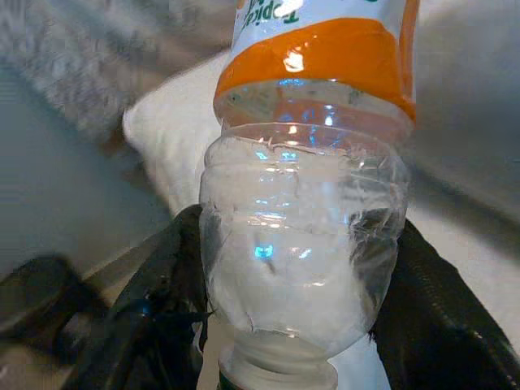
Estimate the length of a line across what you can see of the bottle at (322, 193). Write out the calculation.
True span ≈ 4.7 cm
Opposite edges: (201, 182), (406, 202)
Span in pixels = √((406 - 201)² + (202 - 182)²) = 206 px
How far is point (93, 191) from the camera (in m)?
0.884
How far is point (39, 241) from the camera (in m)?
0.874
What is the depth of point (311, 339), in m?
0.068
